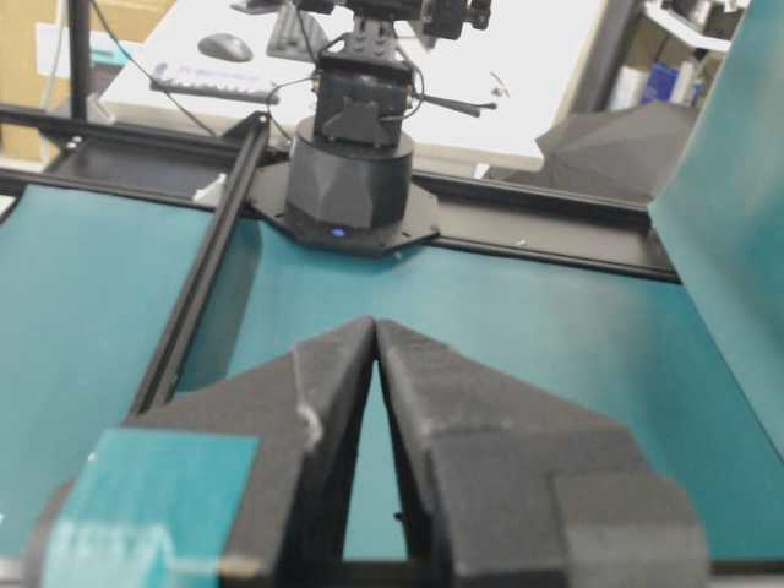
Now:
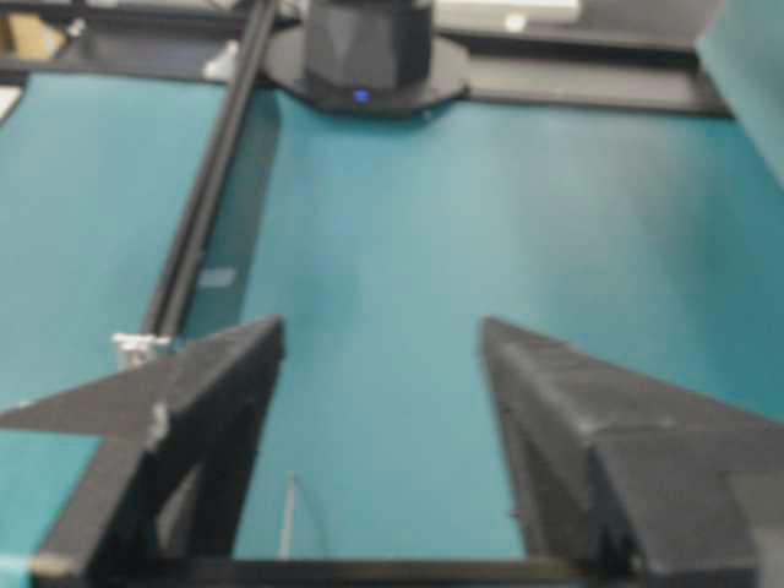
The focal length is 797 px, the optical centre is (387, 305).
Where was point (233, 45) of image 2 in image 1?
[222, 174]
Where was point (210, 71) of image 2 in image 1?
[199, 197]
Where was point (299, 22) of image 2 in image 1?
[286, 157]
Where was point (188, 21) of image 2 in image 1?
[181, 147]
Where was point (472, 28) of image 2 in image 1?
[442, 174]
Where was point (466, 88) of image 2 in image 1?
[436, 234]
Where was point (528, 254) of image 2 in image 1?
hidden
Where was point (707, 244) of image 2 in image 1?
[649, 399]
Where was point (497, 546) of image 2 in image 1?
out of view
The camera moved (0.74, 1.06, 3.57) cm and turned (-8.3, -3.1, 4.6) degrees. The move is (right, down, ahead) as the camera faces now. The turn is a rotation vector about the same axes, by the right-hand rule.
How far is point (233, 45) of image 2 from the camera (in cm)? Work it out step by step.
Match in image 1: (222, 174)
Lens distortion: small
Corrected for the turn = (222, 174) rotated by (8.3, 3.1, -4.6) degrees = (247, 66)
Parallax in y = 66 - 45 = 21 px
Pixels from centre = 66 - 305 = -239 px
Depth = (focal length * move down - pixels from centre * move ahead) / parallax = (797 * 1.06 - (-239) * 3.57) / 21 = (844.82 - (-853.23)) / 21 = 1698.05 / 21 = 80.9 cm
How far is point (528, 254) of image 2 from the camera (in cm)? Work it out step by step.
Match in image 1: hidden, so can't triangulate
Estimated depth ~ 58.5 cm
